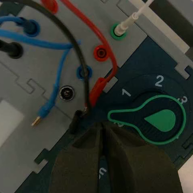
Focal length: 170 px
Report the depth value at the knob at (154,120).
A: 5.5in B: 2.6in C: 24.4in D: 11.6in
A
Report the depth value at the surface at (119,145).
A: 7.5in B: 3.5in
B
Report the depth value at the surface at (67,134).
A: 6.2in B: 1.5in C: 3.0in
A
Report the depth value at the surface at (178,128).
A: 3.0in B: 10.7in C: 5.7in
C
